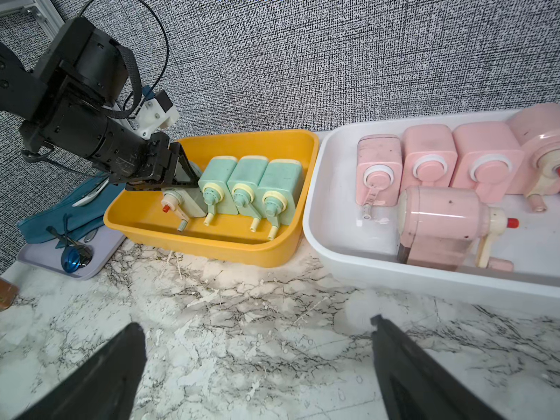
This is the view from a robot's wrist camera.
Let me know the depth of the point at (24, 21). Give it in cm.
49.7cm
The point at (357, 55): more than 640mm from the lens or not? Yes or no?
no
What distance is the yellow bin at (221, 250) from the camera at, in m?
0.308m
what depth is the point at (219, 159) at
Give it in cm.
39.4cm
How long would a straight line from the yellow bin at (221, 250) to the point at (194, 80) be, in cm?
49.2cm
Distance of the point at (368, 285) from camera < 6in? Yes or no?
no
